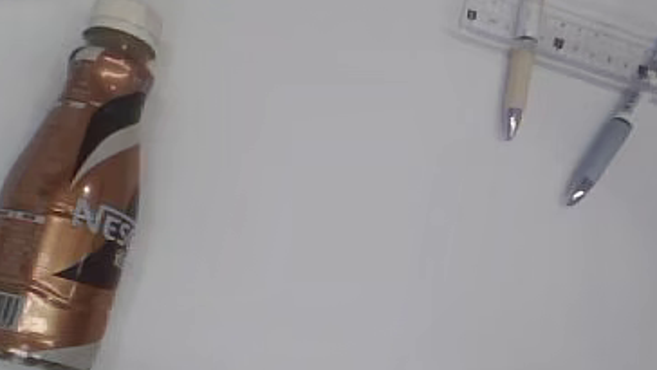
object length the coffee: 16 cm
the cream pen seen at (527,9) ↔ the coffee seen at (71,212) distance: 27 cm
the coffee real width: 5 cm
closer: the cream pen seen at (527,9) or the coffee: the coffee
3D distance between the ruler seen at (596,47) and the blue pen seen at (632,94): 3 cm
